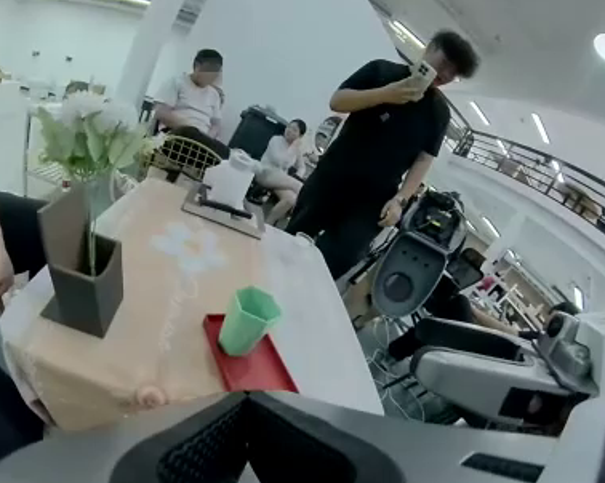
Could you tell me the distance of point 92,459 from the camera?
0.033m

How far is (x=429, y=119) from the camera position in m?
0.989

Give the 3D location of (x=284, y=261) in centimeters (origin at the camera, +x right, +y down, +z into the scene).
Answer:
(-4.8, 5.4, 65.3)

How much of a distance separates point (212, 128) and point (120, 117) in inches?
74.77

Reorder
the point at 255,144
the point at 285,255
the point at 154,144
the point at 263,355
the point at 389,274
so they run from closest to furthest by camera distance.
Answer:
the point at 154,144
the point at 263,355
the point at 285,255
the point at 389,274
the point at 255,144

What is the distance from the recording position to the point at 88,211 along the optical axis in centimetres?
21.3

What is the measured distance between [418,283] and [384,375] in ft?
2.535

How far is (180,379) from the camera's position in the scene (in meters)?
0.237

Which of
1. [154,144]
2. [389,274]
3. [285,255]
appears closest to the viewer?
[154,144]

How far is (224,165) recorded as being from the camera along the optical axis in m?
0.604

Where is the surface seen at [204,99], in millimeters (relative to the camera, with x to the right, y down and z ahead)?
(-715, -1147, 1693)

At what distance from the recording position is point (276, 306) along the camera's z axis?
1.047ft

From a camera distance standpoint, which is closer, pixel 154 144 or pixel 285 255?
pixel 154 144

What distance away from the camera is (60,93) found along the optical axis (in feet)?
8.294

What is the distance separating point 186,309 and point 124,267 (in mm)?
129

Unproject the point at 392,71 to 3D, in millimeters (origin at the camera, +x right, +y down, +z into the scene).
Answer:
(401, -707, 931)

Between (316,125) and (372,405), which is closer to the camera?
(372,405)

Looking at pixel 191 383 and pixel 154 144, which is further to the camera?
pixel 154 144

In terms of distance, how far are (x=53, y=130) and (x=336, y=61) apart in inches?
143.10

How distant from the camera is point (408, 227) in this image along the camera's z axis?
1.362 metres

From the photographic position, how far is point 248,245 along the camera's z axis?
0.618m

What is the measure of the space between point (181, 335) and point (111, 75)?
4624 millimetres

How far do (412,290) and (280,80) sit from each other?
282.5 cm
